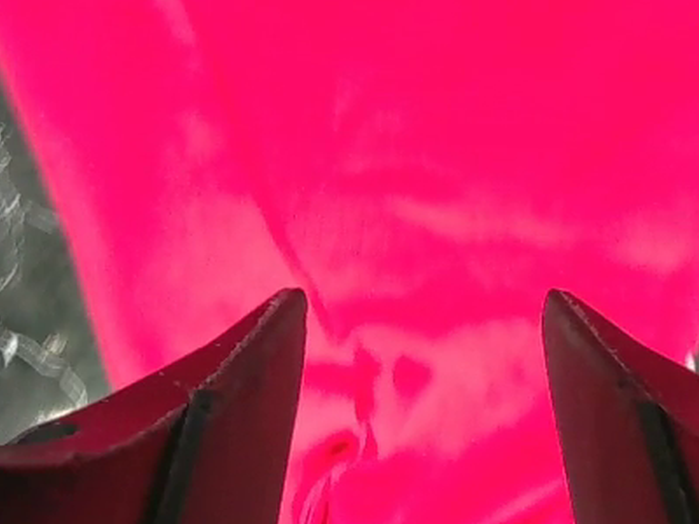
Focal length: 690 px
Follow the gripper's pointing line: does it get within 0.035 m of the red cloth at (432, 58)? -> yes
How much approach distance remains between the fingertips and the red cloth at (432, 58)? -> Still 2.6 in.
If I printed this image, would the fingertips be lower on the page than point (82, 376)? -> No.
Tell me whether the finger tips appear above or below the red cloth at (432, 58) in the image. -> The finger tips appear below the red cloth at (432, 58) in the image.
